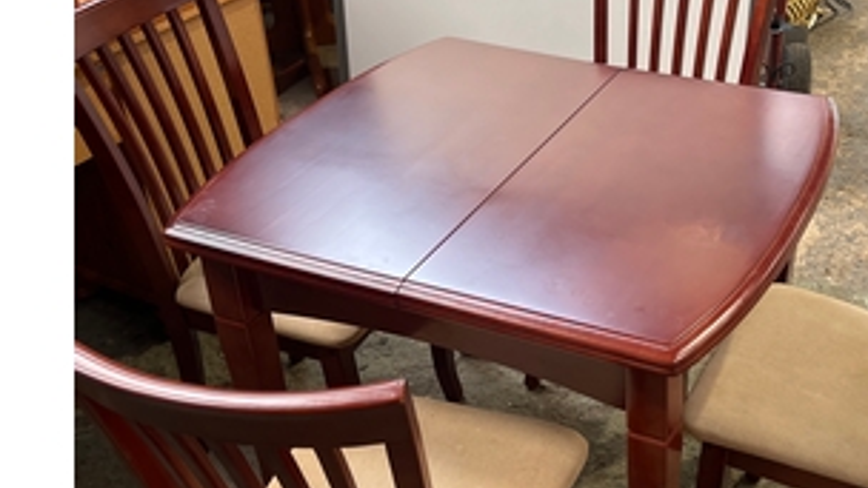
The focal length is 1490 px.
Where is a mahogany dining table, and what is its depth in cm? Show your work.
Location: (526, 241)
Edge pixels: (207, 184), (772, 281)
Apparent size = sqrt((772 - 207)^2 + (281 - 184)^2) = 573 px
Real size ≈ 83.9 cm
Distance = focal length * real size / apparent size = 1490 * 83.9 / 573 = 218.2 cm
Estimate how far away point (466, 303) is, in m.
1.988
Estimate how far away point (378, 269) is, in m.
2.049
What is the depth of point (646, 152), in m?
2.318
